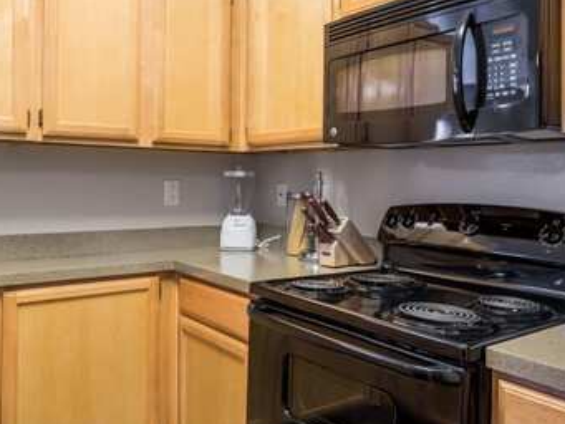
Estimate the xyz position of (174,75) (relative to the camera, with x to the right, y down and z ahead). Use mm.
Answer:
(-437, -554, 2256)

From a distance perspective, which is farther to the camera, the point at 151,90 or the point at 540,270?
the point at 151,90

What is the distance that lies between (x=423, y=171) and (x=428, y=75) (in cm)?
55

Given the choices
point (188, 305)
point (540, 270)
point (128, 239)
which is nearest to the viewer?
point (540, 270)

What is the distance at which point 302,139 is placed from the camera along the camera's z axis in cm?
208

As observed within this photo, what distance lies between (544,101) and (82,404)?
172 centimetres

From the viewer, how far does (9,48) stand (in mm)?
1876

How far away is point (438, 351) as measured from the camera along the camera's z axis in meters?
1.15

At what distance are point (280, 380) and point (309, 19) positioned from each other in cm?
128

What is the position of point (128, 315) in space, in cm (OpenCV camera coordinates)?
(-56, 38, 203)

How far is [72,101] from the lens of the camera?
2016mm

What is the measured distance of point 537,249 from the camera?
1602mm

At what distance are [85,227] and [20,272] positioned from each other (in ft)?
1.91

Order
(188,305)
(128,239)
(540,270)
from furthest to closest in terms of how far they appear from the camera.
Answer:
(128,239), (188,305), (540,270)

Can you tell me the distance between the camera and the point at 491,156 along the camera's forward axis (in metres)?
1.83

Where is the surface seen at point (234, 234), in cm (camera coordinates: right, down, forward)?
(-21, 9, 240)

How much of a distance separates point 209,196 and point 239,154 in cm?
27

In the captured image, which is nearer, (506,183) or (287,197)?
(506,183)

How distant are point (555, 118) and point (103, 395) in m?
1.68

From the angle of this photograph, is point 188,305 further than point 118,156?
No

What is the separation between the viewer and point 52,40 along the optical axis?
195cm

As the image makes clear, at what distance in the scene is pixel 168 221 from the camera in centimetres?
262

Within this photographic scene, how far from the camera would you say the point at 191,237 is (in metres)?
2.66
